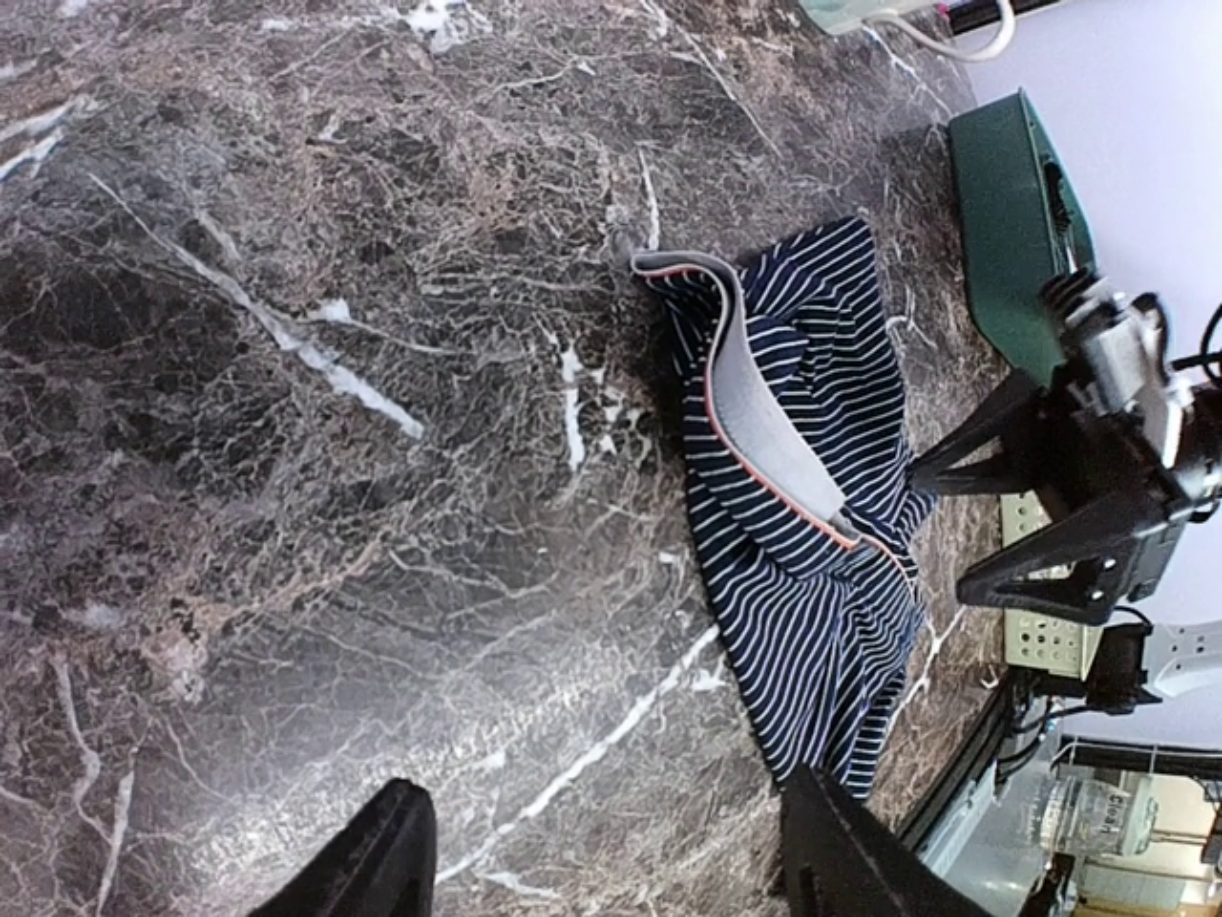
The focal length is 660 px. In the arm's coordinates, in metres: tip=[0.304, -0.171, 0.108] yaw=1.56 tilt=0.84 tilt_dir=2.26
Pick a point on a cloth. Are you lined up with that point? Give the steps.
Cloth: pixel (812, 593)
Where the gripper would land, going straight down: (381, 685)
Error right in the image ≈ 0.193 m
Error up in the image ≈ 0.009 m
Image right, in the arm's axes = (cos(yaw), sin(yaw)) = (cos(1.56), sin(1.56)) = (0.011, 1.000)
Image up, in the arm's axes = (-sin(yaw), cos(yaw)) = (-1.000, 0.011)
Move = error right × image right + error up × image up = 0.193 × (0.011, 1.000) + 0.009 × (-1.000, 0.011) = (-0.007, 0.193) m
Target = tip + move = (0.304, -0.171) + (-0.007, 0.193) = (0.297, 0.022) m
Length of the move = √((-0.007)² + 0.193²) = 0.193 m
Lined up (within 0.02 m)? 0.193 ≥ 0.02, so no
